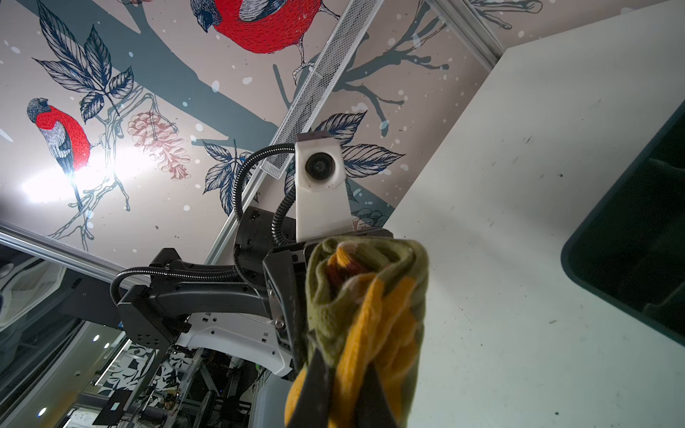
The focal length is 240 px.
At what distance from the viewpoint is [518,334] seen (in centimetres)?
29.8

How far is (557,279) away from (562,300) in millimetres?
25

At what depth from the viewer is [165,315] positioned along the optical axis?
33.3 centimetres

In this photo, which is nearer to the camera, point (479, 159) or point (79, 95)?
point (479, 159)

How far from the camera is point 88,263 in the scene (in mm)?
674

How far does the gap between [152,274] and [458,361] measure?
44.8 centimetres

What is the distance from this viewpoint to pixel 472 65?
25.62 inches

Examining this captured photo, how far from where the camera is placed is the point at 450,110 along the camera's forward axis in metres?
0.684

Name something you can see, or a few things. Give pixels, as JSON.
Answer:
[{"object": "tray", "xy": [629, 259]}]

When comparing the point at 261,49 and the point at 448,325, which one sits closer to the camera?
the point at 448,325

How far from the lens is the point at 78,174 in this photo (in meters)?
0.606

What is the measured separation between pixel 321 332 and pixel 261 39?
666 millimetres

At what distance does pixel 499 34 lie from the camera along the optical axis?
0.580m

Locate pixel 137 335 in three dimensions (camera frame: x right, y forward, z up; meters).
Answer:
(-0.282, 0.332, -0.163)

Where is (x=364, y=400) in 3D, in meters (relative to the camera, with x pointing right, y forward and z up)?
(0.006, 0.063, -0.047)

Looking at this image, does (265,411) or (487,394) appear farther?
(265,411)

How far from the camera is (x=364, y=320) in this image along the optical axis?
0.236ft

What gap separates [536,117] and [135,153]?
34.98 inches
